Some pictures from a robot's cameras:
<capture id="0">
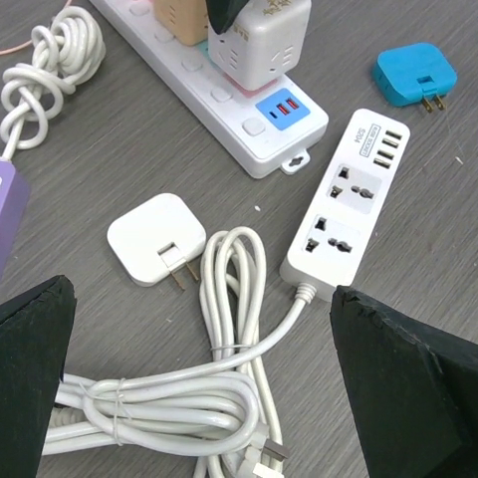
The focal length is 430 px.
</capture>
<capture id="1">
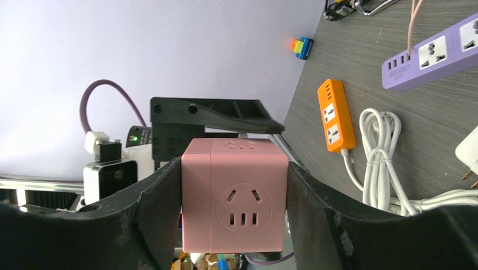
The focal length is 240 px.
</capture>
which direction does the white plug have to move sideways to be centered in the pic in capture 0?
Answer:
right
